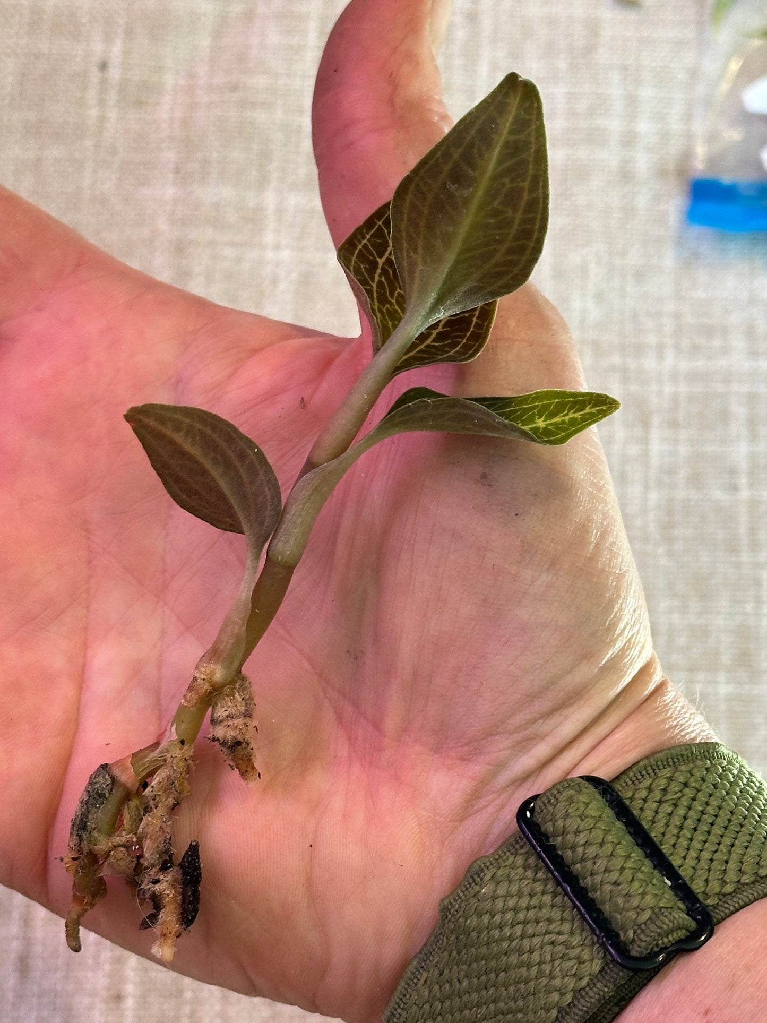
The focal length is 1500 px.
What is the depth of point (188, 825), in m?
0.21
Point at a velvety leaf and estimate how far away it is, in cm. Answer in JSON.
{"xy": [451, 420], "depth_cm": 20.0}
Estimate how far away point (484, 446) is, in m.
0.21
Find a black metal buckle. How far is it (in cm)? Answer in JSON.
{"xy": [588, 901], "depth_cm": 19.8}
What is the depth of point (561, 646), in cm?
21.2
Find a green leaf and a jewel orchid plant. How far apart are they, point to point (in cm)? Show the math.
Green leaf: pixel (474, 208), depth ≈ 19.3 cm
Jewel orchid plant: pixel (240, 492), depth ≈ 19.7 cm
Difference in the image plane ≈ 4.7 cm
Depth difference = 19.7 - 19.3 = 0.4 cm
Total distance = √(difference in the image plane² + depth difference²) = √(4.7² + 0.4²) = 4.7 cm
